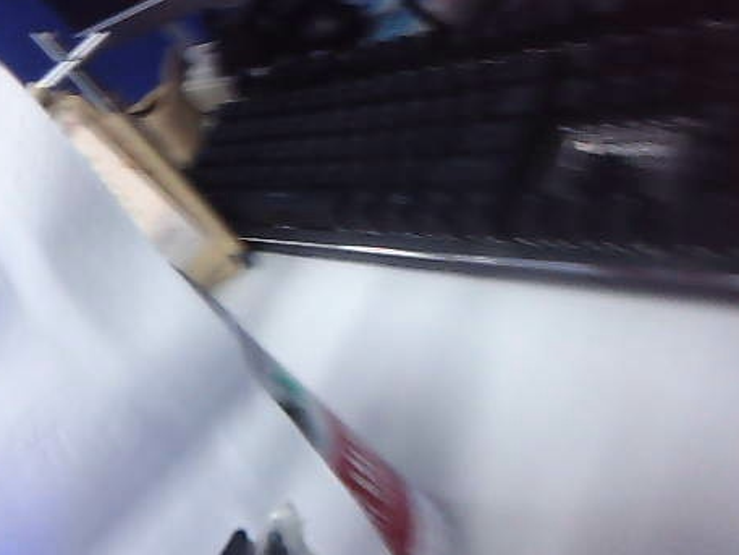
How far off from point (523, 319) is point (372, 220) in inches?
3.49

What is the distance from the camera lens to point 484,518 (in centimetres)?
27.5

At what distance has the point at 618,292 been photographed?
303mm

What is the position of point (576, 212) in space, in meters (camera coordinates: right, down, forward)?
(0.079, -0.025, 0.288)

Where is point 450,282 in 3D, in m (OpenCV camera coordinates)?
(0.039, 0.002, 0.356)

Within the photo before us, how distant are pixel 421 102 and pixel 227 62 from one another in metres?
0.245

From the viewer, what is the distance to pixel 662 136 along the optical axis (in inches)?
11.08

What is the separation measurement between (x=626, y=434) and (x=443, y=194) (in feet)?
0.419

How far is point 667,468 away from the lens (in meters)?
0.252

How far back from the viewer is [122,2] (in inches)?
16.06

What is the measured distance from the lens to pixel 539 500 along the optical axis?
0.879 ft

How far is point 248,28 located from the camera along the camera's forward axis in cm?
52.8

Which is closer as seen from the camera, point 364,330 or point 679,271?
point 679,271

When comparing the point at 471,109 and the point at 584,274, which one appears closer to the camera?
the point at 584,274

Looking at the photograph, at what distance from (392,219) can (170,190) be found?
0.163m

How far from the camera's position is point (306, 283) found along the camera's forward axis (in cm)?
41.6

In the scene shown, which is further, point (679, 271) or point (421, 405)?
point (421, 405)

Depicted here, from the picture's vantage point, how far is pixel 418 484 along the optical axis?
29.9cm

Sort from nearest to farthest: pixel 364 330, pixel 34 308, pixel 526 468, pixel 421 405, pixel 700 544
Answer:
pixel 34 308, pixel 700 544, pixel 526 468, pixel 421 405, pixel 364 330

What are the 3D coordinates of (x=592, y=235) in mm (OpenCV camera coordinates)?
(83, -16, 281)

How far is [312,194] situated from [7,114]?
266 mm

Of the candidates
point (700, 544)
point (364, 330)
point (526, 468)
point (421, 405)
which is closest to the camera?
point (700, 544)

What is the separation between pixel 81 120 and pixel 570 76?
0.896 ft
